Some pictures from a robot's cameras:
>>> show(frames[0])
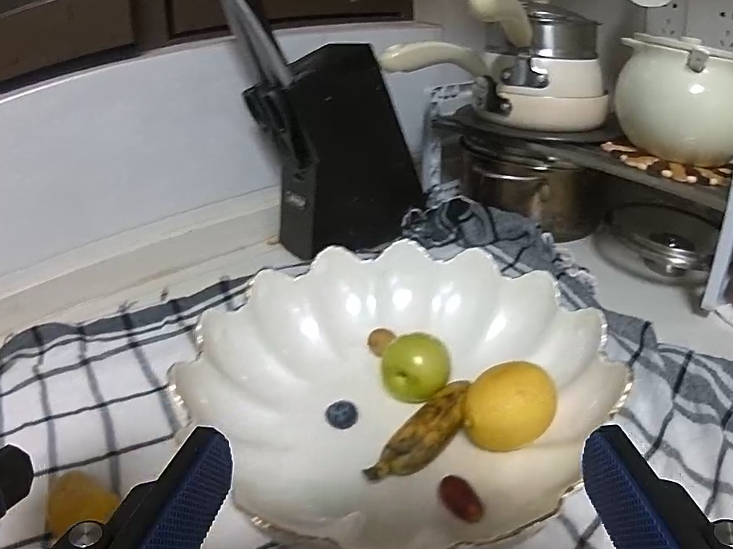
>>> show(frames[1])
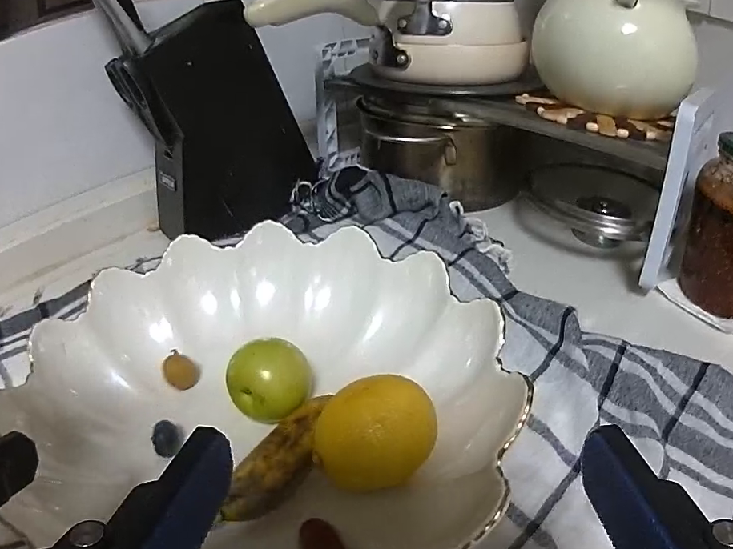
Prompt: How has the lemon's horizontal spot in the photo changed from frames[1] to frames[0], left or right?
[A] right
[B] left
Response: [A]

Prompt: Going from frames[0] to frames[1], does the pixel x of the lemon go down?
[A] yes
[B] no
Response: [A]

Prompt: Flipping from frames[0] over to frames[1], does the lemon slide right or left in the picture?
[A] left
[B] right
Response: [A]

